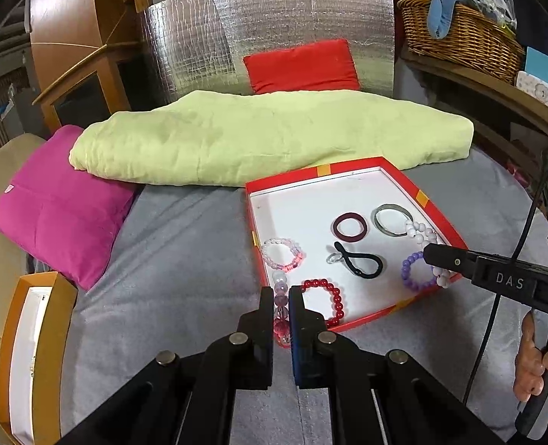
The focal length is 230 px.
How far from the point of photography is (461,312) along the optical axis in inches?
7.78

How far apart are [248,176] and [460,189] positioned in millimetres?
421

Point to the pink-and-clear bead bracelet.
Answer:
[281, 307]

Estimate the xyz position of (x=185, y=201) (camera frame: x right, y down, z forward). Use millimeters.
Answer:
(-167, -40, 414)

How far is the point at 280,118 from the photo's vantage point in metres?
0.423

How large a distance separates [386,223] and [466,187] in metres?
0.255

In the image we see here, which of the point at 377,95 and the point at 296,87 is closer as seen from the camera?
the point at 377,95

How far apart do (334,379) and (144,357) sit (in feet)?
0.884

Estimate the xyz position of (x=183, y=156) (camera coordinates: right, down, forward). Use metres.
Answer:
(-0.151, -0.111, 0.356)

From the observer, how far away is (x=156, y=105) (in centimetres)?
82.3

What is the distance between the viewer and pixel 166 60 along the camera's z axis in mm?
695

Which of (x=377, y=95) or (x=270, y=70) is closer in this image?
(x=377, y=95)

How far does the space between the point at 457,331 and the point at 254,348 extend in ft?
0.844

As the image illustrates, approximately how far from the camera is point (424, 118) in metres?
0.408

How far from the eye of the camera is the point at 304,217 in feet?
1.132

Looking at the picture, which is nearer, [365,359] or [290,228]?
[365,359]

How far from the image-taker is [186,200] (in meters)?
0.415

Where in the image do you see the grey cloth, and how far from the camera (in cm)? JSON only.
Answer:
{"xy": [186, 261], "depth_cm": 31.6}

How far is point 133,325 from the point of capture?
0.822 ft
